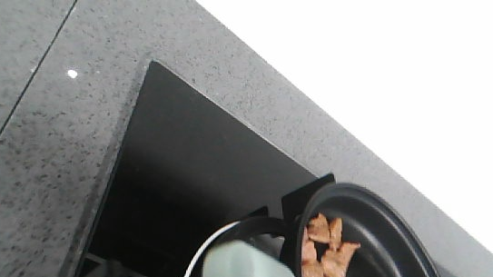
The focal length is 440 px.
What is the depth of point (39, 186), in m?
0.236
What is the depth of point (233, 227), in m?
0.298
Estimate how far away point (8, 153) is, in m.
0.232
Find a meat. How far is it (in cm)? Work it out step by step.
Location: (319, 232)
Opposite edges: (316, 217), (319, 242)
Apparent size = sqrt((319 - 316)^2 + (242 - 217)^2) = 25 px
Physical size: about 1.6 cm
Depth = focal length * physical size / apparent size = 440 * 1.6 / 25 = 28.2 cm
